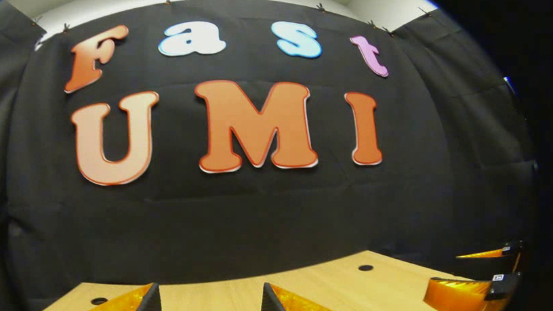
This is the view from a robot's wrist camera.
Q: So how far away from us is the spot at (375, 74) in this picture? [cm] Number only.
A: 96.9
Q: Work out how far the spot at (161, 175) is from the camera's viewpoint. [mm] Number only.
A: 571
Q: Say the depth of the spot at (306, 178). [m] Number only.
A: 0.737
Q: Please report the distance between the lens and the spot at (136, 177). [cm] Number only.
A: 53.8
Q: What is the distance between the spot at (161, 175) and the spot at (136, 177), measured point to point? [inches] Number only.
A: 3.1
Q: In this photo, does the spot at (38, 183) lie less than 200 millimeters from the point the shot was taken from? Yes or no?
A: no
